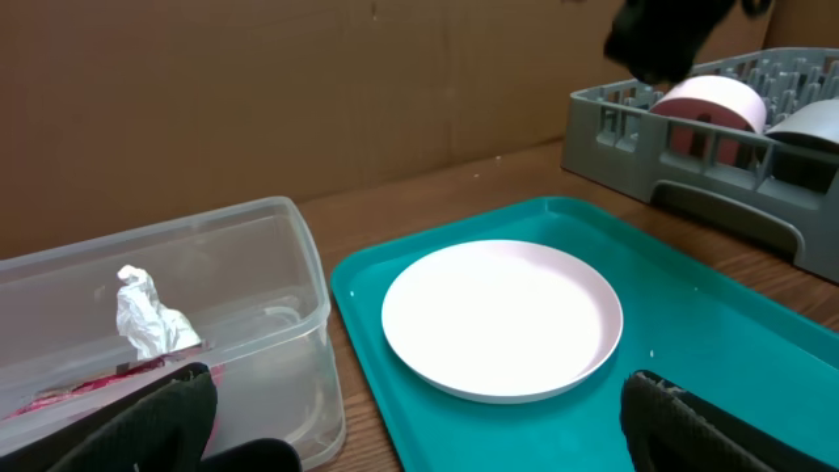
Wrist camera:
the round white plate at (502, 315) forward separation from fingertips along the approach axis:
8.6 in
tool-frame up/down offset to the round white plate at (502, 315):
5.5 in down
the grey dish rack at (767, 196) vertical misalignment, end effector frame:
2.5 in down
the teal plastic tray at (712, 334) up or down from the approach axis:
down
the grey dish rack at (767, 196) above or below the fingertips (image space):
above
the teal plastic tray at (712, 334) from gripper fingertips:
12.4 in
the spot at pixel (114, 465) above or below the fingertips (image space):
below
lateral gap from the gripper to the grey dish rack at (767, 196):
12.6 in to the right
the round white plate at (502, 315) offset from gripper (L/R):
2.7 in to the right
